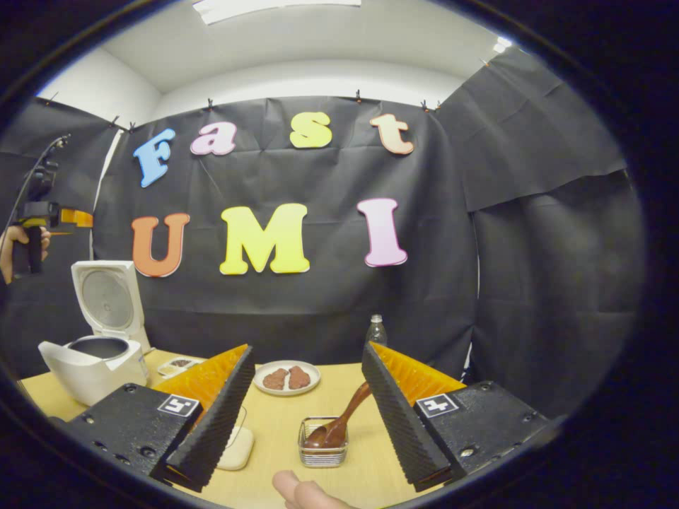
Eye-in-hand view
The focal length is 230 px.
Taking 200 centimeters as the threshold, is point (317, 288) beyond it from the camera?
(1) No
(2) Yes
(1) No
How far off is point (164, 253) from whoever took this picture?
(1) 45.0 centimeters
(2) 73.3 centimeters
(2) 73.3 centimeters
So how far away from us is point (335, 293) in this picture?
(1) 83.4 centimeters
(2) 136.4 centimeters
(1) 83.4 centimeters
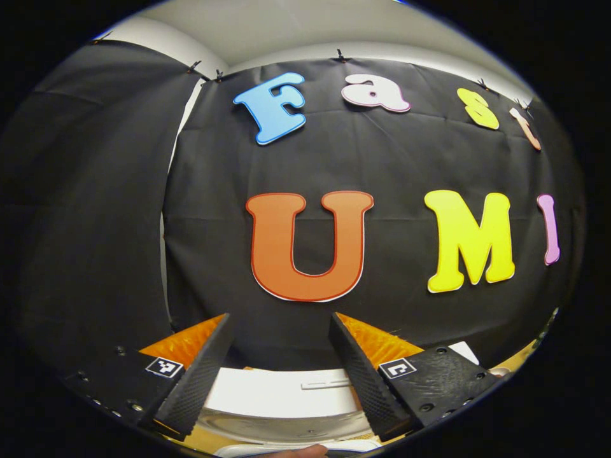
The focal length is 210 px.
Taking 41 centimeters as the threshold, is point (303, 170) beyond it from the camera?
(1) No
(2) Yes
(2) Yes
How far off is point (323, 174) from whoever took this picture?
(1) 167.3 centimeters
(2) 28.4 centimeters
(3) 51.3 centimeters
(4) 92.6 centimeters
(3) 51.3 centimeters
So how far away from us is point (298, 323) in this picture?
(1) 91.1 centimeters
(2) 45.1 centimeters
(2) 45.1 centimeters
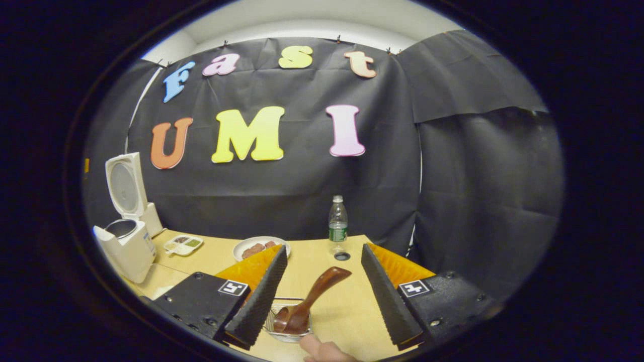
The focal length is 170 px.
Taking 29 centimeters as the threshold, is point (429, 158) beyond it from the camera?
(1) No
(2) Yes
(2) Yes
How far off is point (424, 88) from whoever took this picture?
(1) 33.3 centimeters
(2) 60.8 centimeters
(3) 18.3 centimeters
(2) 60.8 centimeters
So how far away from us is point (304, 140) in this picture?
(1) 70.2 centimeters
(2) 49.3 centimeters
(1) 70.2 centimeters
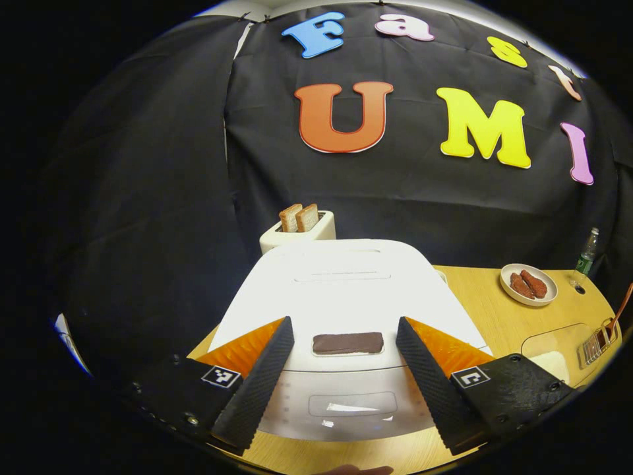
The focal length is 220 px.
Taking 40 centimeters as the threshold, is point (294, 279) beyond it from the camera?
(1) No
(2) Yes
(1) No
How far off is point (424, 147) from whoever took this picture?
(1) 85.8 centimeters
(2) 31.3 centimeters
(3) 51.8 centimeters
(3) 51.8 centimeters
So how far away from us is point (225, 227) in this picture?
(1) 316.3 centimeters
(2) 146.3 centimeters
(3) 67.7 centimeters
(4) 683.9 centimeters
(3) 67.7 centimeters
